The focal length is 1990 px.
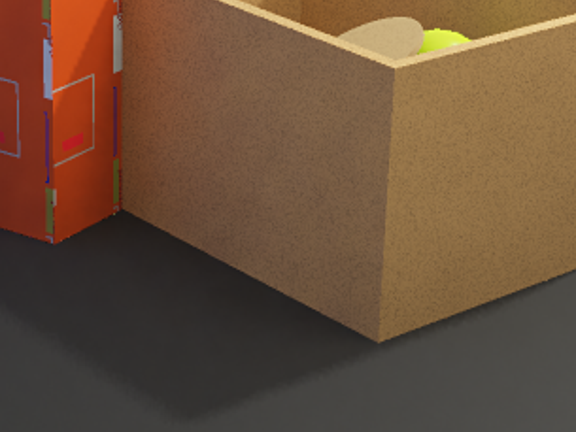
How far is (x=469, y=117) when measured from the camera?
1.159m

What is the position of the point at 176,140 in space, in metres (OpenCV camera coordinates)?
(-0.071, -0.048, 1.276)

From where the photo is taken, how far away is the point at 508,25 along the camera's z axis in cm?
129.4

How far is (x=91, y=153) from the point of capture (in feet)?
4.242

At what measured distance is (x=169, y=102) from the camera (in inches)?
50.09

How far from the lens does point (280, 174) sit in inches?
47.35

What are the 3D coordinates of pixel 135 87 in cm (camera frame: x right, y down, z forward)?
(-9.9, -8.3, 129.7)

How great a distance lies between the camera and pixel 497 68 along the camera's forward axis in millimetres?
1161

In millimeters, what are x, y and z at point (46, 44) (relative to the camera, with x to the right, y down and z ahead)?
(-149, -106, 1231)

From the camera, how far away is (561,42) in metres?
1.193

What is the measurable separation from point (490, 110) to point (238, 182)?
16.8 cm

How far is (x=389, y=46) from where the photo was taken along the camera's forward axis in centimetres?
124.0

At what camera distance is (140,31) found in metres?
1.277
